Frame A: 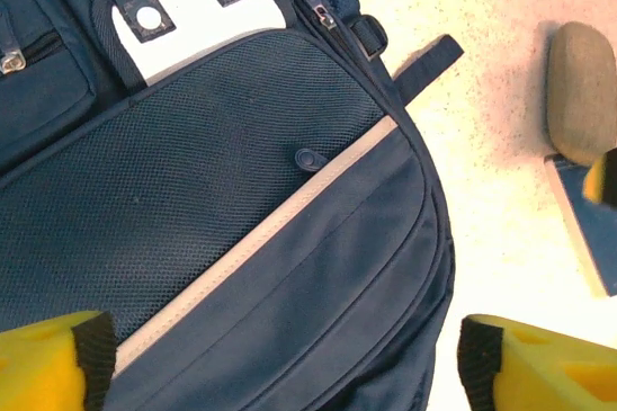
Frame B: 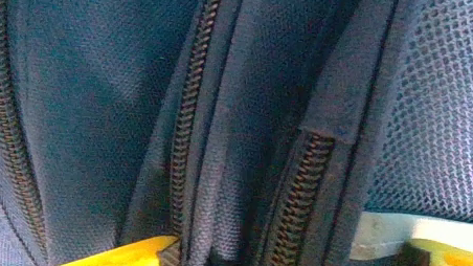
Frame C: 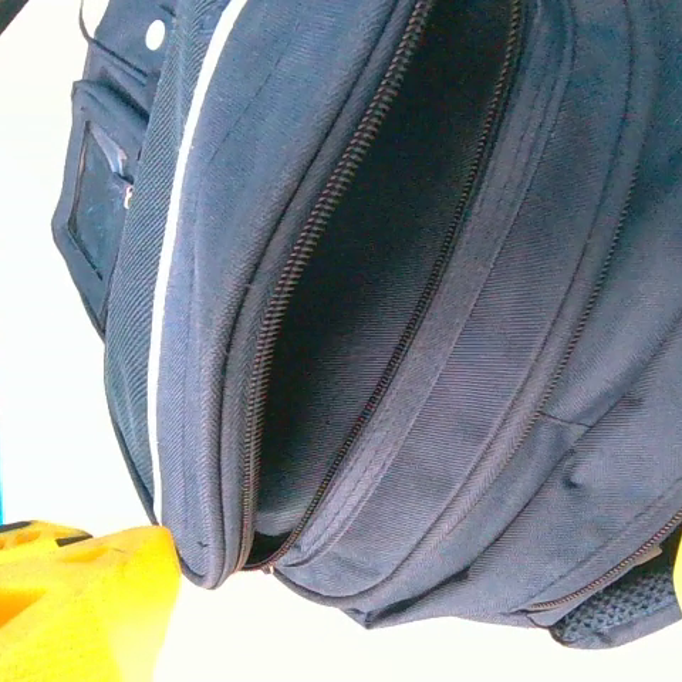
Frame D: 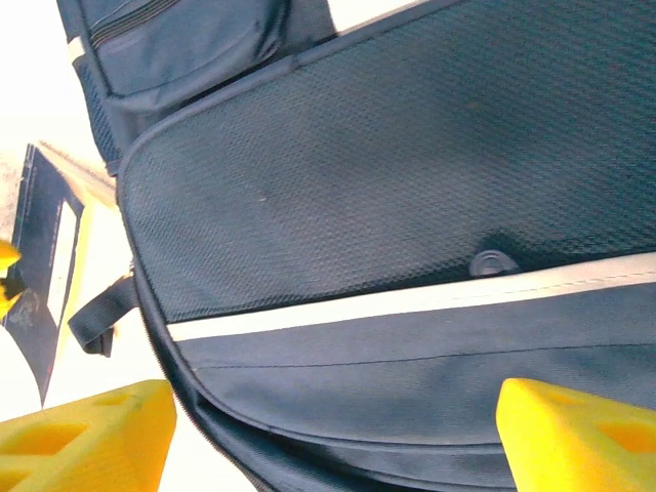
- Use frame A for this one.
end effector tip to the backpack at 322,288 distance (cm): 15.0
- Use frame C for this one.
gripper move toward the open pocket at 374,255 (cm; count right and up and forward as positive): -1.2, 3.2, 6.3
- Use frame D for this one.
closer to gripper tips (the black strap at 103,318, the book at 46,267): black strap
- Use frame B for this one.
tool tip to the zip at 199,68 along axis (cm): 1.5
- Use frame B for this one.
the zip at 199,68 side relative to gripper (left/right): left
